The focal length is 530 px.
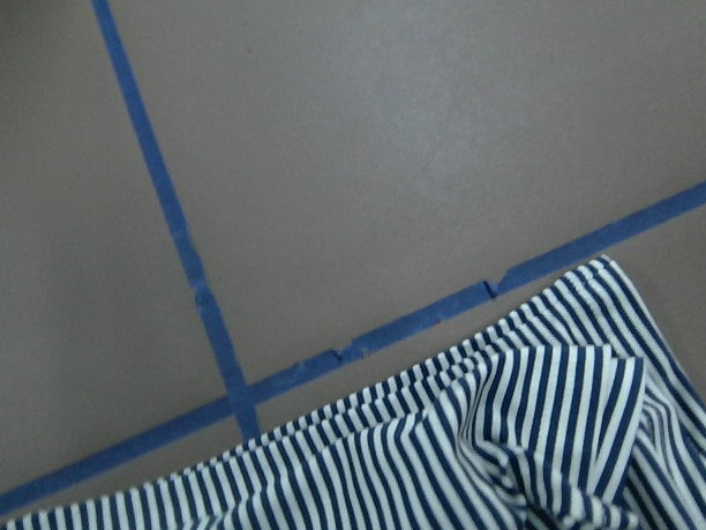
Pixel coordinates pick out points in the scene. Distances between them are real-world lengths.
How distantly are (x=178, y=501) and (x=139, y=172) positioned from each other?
0.171 meters

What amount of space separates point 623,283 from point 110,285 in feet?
0.808

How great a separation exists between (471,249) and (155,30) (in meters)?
0.234

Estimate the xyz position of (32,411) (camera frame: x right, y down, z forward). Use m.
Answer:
(-0.156, 0.071, 0.259)

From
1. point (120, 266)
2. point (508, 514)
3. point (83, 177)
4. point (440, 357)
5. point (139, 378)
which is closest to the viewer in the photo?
point (508, 514)

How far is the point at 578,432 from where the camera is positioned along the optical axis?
21.1 centimetres

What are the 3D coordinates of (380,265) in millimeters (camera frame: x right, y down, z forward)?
(13, 0, 259)

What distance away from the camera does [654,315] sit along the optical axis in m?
0.234

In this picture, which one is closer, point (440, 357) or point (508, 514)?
point (508, 514)

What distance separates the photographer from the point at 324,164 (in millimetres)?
280

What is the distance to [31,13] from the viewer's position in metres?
0.344

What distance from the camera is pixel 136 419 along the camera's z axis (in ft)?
0.824

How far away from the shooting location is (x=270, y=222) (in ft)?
0.899

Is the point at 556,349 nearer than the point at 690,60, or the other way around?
the point at 556,349

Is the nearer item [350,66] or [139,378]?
[139,378]

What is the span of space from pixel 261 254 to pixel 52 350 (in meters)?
0.115

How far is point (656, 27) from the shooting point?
27.9 cm

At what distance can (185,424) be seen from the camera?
0.247 meters

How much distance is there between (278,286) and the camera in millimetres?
263

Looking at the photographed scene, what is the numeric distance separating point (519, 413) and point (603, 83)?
0.174 m

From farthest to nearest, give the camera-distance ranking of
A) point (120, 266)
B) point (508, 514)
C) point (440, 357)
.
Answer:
point (120, 266) > point (440, 357) > point (508, 514)

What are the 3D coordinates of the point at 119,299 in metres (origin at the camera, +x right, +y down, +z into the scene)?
(-0.119, 0.018, 0.272)

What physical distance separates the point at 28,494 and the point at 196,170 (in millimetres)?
176
